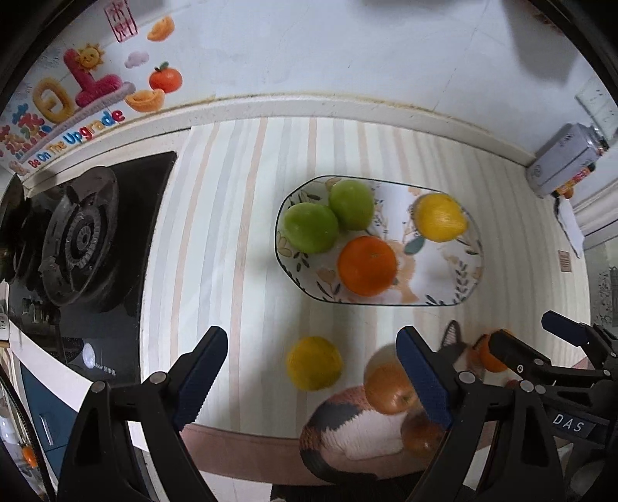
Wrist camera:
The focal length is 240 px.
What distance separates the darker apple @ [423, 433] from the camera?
7.6in
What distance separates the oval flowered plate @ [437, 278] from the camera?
10.9in
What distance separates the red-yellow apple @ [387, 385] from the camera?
8.1in
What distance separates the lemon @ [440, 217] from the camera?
9.5in
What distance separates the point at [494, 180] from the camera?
13.1in
